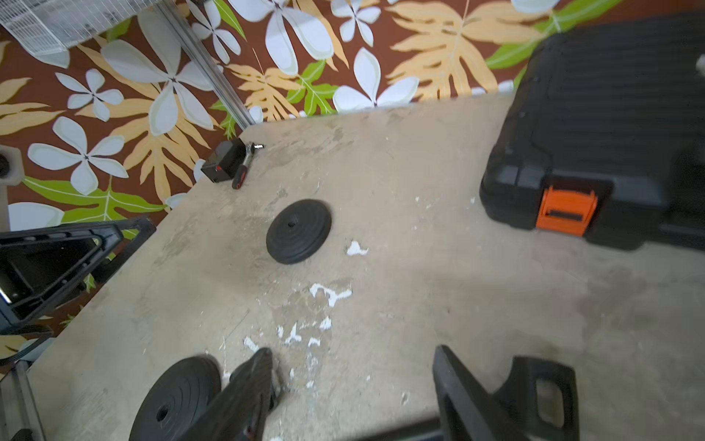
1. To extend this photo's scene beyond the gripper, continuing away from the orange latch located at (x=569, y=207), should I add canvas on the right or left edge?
Left
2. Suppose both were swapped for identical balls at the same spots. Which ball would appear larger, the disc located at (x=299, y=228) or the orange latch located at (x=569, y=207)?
The orange latch
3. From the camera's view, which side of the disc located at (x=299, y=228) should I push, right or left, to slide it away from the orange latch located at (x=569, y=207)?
Right
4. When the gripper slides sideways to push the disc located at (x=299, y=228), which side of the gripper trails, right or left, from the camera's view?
Right
